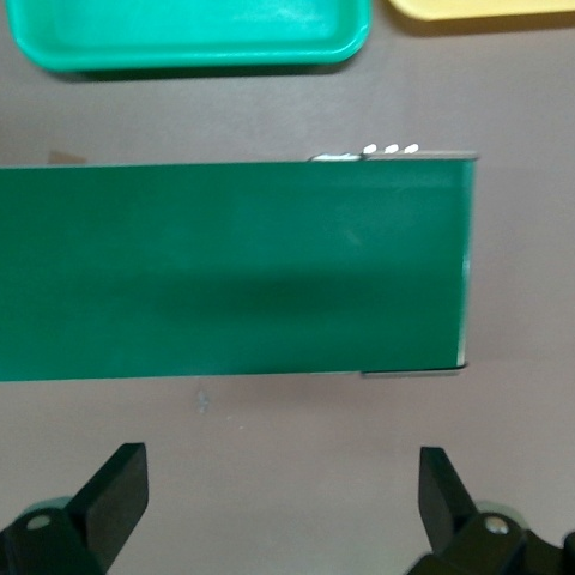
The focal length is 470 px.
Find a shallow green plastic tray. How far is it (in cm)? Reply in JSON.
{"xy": [64, 35], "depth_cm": 34.5}
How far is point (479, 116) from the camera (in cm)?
37.1
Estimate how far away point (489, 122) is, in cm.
37.2
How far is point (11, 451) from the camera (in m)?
0.42
